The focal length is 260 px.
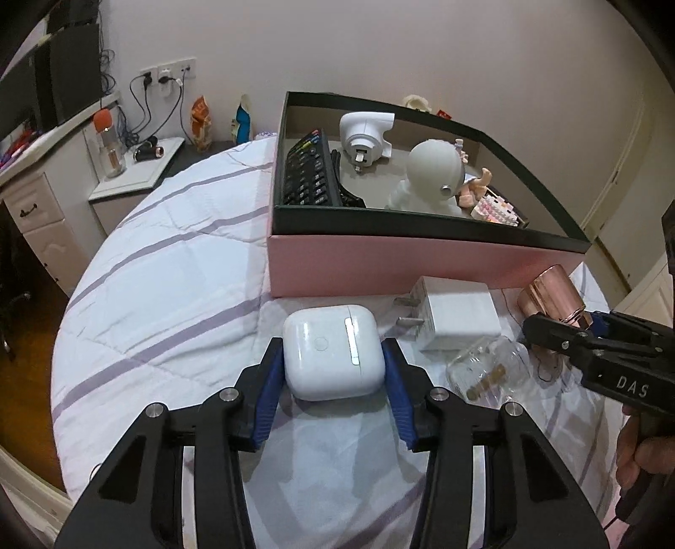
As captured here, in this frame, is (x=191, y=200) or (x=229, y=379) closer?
(x=229, y=379)

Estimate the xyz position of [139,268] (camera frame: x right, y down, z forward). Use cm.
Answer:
(-12.2, -0.6, 13.2)

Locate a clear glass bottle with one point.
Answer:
[487, 373]

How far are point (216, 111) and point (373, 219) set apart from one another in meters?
1.062

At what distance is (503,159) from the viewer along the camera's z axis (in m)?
0.260

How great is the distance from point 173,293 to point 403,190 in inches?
6.57

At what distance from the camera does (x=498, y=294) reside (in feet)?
0.552

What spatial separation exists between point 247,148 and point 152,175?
0.679 m

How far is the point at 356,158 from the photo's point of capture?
219 millimetres

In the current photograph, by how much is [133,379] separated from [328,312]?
10.3 centimetres

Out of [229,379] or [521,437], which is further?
[229,379]

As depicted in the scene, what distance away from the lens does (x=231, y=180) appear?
0.203 meters

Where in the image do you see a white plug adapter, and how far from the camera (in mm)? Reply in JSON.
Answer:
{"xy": [458, 315], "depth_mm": 123}

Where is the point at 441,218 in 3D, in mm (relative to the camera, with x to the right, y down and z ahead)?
(53, -28, 114)

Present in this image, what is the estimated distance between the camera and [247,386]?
7.9 cm

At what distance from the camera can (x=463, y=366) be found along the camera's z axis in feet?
0.387

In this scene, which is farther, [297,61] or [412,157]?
[297,61]

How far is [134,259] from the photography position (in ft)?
0.442

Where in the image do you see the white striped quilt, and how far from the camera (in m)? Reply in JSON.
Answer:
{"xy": [168, 286], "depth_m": 0.129}

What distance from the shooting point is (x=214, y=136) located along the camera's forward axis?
0.890 m

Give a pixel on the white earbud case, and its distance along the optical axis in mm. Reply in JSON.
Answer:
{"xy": [331, 350], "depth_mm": 105}
